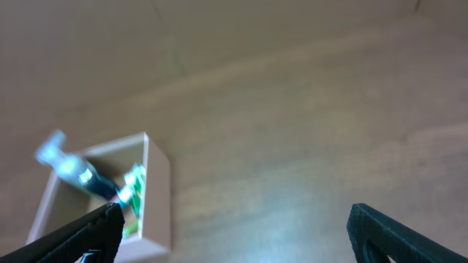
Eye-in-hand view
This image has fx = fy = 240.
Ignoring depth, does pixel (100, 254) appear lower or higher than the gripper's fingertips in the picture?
lower
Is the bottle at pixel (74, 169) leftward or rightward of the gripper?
left
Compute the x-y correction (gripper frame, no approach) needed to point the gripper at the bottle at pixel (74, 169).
left: 0.275 m, down: 0.159 m
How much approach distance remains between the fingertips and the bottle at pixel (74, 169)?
approx. 0.269 m
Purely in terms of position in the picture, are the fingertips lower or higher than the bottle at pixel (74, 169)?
lower
